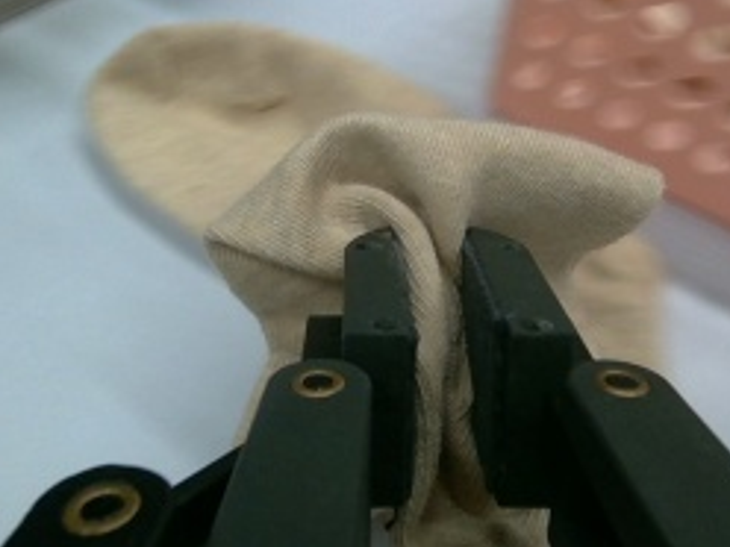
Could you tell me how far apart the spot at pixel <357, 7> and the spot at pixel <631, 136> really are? Approximately 12.5 centimeters.
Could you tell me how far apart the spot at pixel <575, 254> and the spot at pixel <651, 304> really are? Approximately 4.9 centimeters.
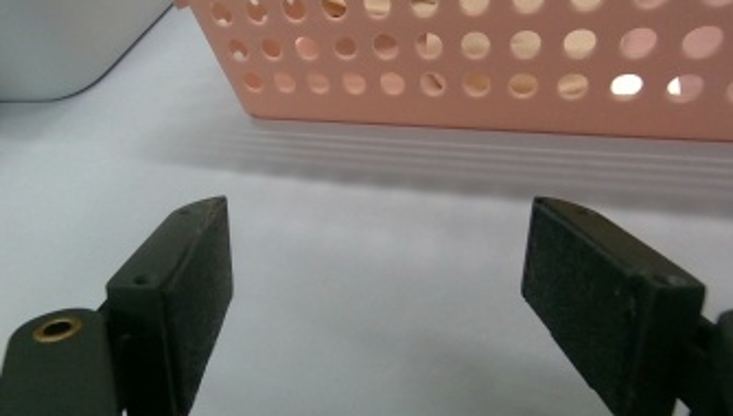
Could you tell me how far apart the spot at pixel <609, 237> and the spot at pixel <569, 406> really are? Approximately 5.4 centimeters.
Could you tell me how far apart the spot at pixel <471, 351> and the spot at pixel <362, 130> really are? Approximately 10.1 centimeters.
